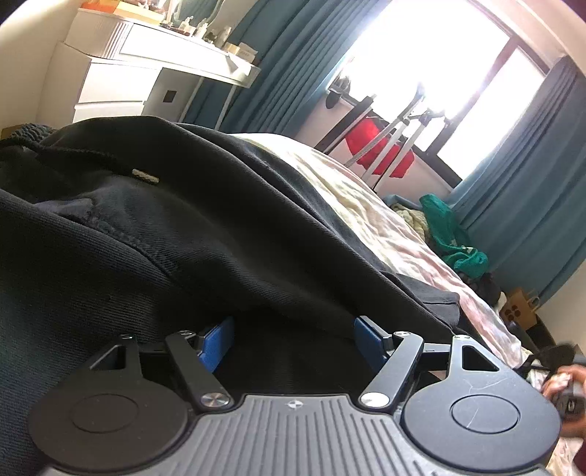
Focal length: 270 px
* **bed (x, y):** (374, 205)
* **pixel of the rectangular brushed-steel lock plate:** no rectangular brushed-steel lock plate in view
